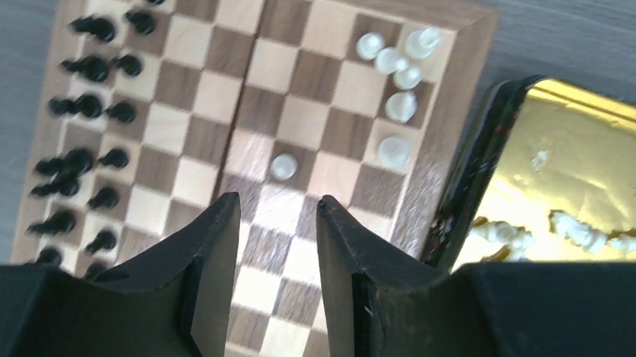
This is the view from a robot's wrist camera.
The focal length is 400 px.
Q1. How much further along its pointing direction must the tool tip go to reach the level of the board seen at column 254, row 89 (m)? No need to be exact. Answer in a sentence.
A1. In the gripper's forward direction, the gap from the tips to the board seen at column 254, row 89 measures 0.12 metres.

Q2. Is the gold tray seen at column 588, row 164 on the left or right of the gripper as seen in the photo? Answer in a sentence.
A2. In this image, the gold tray seen at column 588, row 164 sits on the gripper's right.

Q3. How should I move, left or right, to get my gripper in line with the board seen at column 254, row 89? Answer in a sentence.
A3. With the gripper as reference, the board seen at column 254, row 89 sits to the left.

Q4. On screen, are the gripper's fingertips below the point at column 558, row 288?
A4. No.

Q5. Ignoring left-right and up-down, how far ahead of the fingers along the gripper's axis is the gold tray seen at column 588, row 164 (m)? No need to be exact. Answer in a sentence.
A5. Only counting the approach direction, the gold tray seen at column 588, row 164 is forward of the fingertip plane by 0.08 metres.

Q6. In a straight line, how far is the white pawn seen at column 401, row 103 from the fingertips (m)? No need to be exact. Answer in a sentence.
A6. The separation between the fingertips and the white pawn seen at column 401, row 103 measures 0.14 metres.

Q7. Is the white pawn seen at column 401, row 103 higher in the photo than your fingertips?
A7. Yes.

